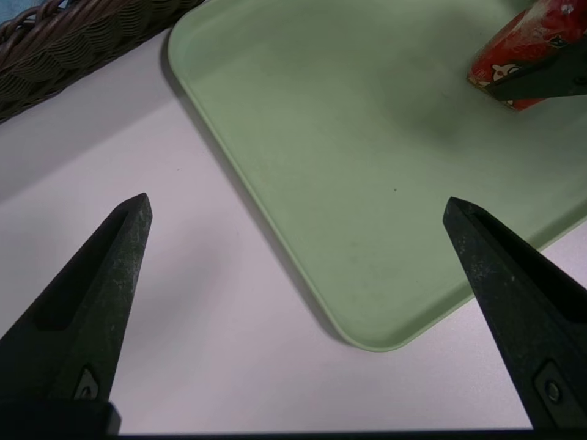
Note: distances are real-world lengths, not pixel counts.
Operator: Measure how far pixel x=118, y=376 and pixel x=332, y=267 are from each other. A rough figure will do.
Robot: approximately 0.16 metres
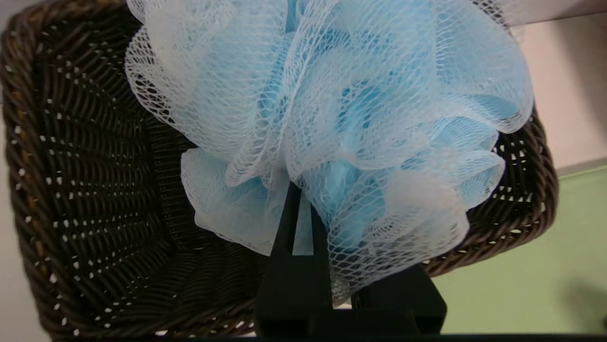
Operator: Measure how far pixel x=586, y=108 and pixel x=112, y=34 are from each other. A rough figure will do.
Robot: approximately 0.45 metres
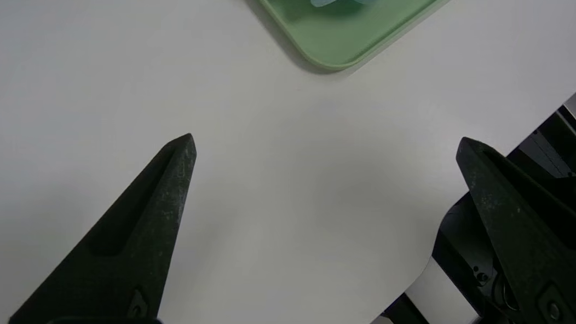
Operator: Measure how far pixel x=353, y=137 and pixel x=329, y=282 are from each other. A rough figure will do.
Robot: approximately 0.12 metres
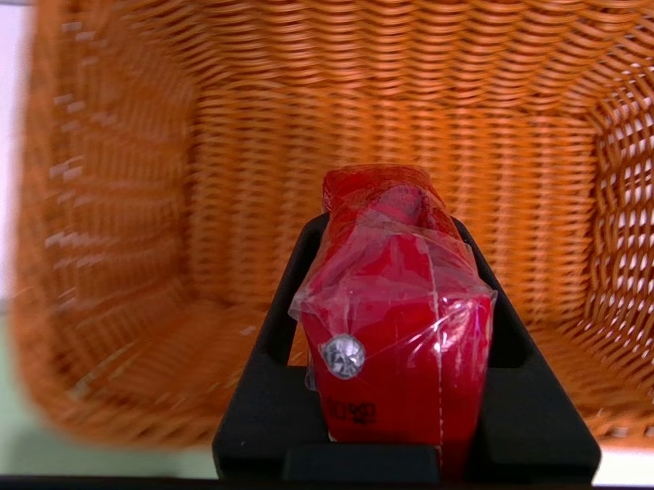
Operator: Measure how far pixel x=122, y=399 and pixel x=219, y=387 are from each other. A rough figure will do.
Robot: approximately 0.04 metres
